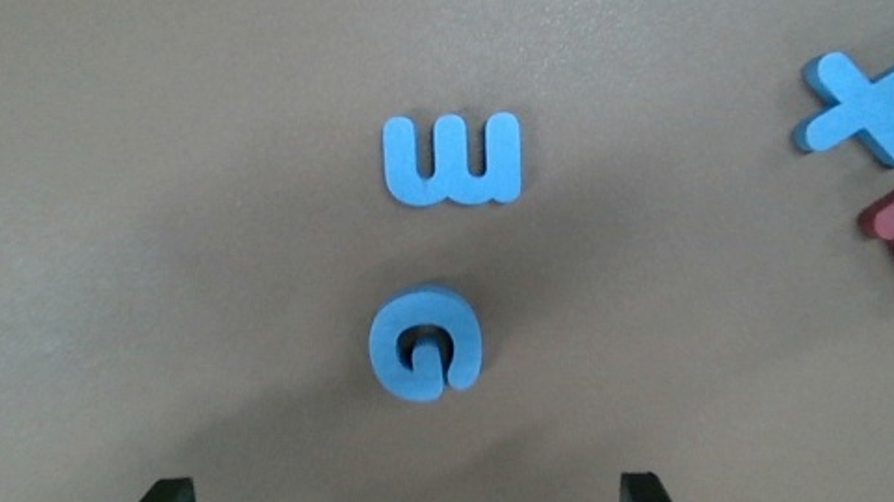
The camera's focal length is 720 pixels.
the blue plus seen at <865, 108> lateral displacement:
Right by 5 inches
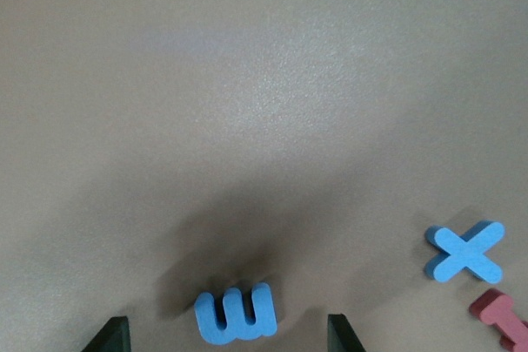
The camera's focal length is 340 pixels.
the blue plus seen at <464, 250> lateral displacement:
Right by 4 inches
